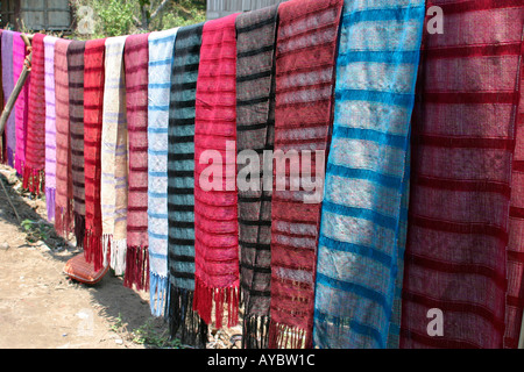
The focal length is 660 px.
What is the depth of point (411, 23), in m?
1.396
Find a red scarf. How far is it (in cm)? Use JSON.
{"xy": [217, 202], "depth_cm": 180.4}
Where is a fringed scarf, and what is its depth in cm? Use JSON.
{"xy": [255, 141], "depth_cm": 172.1}
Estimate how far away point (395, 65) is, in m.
1.416
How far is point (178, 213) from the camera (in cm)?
198.2
